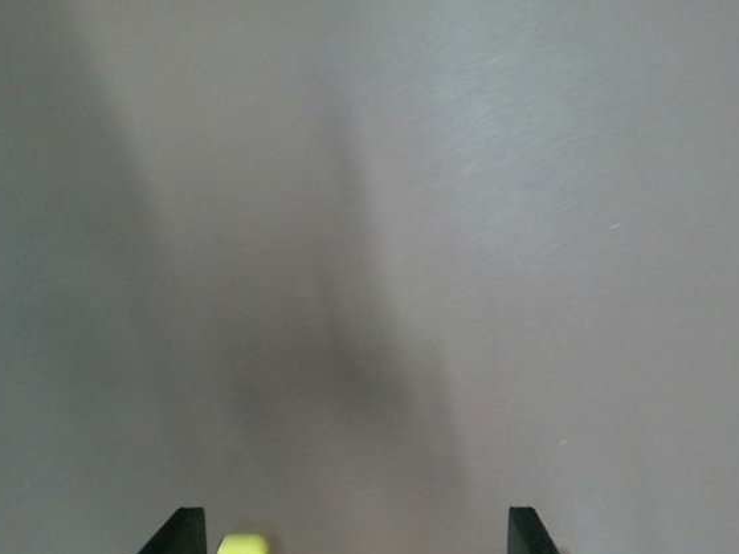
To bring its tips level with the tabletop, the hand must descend 8.8 centimetres.
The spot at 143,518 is 0.0 centimetres above the tabletop.
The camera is 22.9 centimetres above the tabletop.
